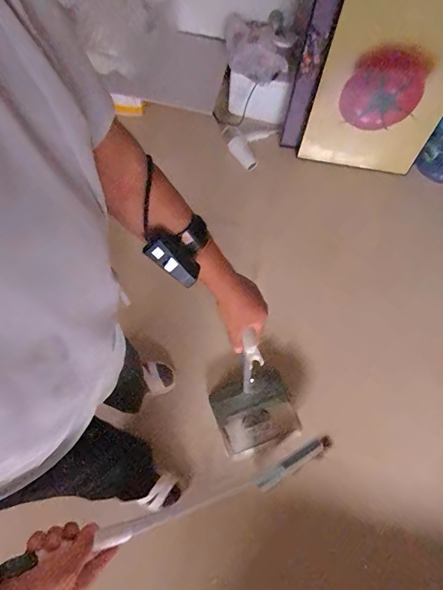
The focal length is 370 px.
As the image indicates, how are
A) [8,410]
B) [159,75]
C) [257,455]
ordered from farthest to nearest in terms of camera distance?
1. [159,75]
2. [257,455]
3. [8,410]

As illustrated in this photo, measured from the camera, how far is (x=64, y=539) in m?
0.412

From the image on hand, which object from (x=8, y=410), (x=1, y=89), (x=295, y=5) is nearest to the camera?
(x=1, y=89)

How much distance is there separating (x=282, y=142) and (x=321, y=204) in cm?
34.2

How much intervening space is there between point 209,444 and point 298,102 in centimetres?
139.1

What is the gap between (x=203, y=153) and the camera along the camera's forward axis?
182.6 cm

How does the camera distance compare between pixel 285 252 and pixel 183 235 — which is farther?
pixel 285 252

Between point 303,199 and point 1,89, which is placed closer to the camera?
point 1,89

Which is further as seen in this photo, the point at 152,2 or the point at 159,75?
the point at 159,75

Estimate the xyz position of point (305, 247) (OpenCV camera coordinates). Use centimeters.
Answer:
(42.1, -24.0, 184.8)

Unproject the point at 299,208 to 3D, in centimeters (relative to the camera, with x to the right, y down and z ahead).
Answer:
(38.5, -42.9, 181.4)

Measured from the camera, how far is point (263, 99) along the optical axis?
1598mm

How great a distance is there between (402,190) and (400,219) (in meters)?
0.122

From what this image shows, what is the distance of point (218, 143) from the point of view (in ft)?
5.864

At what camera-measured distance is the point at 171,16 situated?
161.4 centimetres

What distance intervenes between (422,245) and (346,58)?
78.4cm

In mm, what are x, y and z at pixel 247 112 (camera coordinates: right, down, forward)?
(118, -827, 1663)

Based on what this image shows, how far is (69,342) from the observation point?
0.292m

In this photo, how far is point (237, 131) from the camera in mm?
1701

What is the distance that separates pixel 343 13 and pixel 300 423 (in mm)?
1398

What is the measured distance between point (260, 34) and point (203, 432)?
152.0cm

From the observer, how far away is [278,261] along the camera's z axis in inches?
74.92

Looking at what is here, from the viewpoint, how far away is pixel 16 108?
0.723 ft
